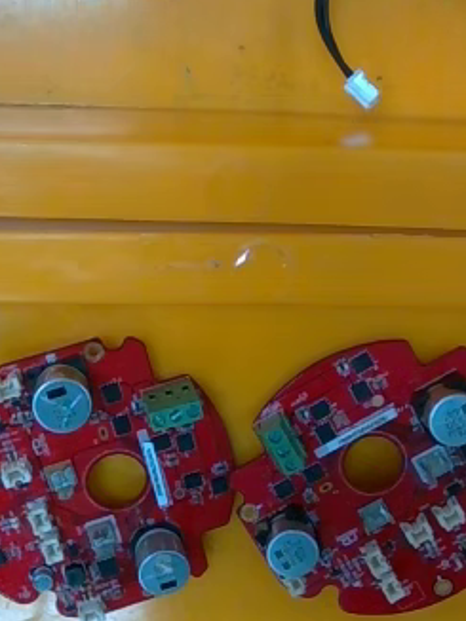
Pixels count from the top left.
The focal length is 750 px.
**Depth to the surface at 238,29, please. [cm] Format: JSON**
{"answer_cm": 20.6}

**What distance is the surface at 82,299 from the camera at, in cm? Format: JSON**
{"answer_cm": 15.5}

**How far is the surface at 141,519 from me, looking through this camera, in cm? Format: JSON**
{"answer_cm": 23.4}

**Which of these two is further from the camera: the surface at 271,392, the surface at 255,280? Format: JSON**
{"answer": "surface at 271,392"}

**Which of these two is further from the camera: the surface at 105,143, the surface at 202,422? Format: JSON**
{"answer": "surface at 202,422"}

